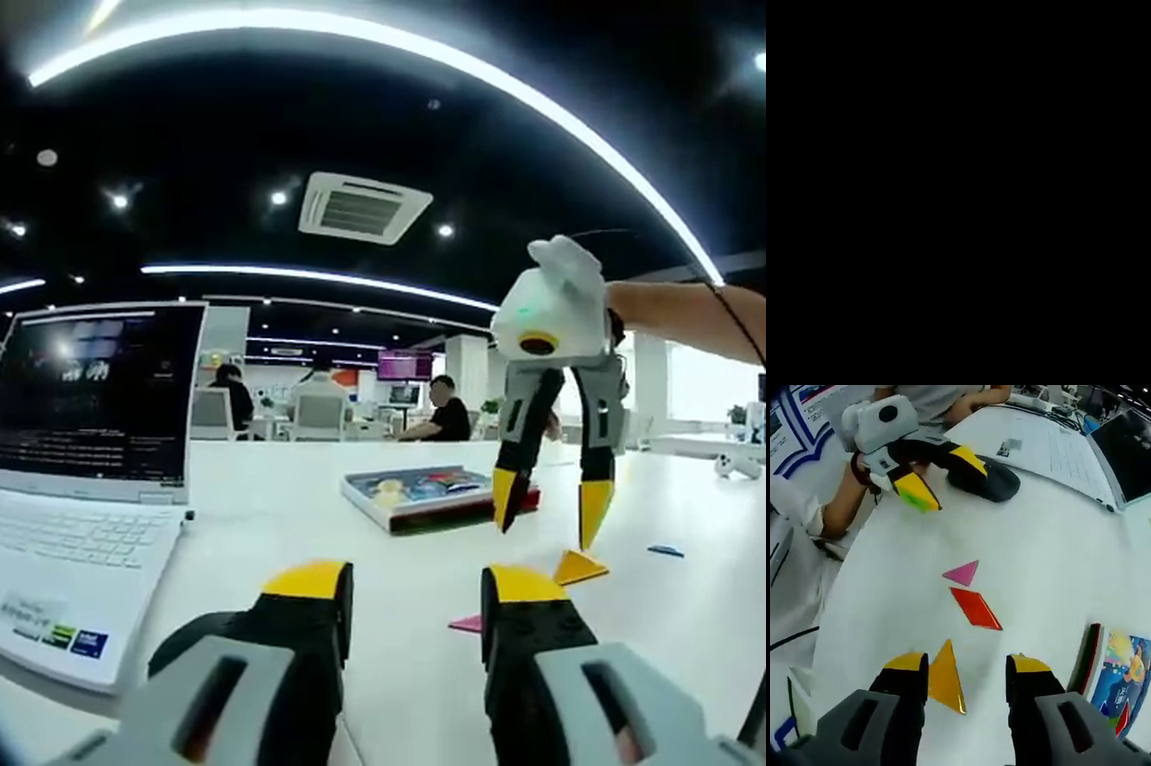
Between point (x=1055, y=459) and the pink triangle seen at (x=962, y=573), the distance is 0.27 metres.
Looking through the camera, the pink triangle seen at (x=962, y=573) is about 0.17 metres away.
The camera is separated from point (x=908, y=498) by 0.13 metres.
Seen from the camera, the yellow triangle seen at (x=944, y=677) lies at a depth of 0.14 metres.
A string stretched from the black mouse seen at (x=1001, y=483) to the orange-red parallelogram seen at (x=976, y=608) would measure 0.15 metres.
